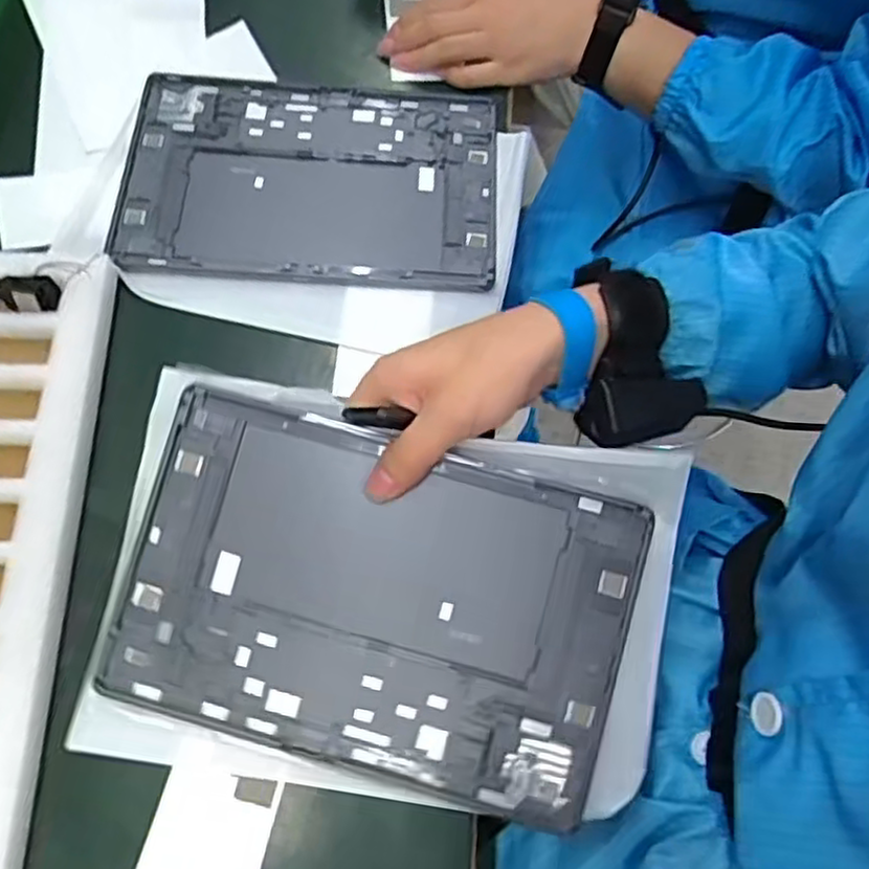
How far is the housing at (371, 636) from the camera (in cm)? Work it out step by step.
Opposite edges: (142, 534), (618, 675)
Real span ≈ 25.6 cm
Span in pixels = √((618 - 142)² + (675 - 534)²) = 496 px
Focal length ≈ 750 px
Distance from the camera = focal length × real span / span in pixels = 750 × 25.6 / 496 = 38.7 cm
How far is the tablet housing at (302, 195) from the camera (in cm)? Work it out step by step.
Opposite edges: (123, 171), (496, 195)
Real span ≈ 25.9 cm
Span in pixels = √((496 - 123)² + (195 - 171)²) = 374 px
Distance from the camera = focal length × real span / span in pixels = 750 × 25.9 / 374 = 51.9 cm
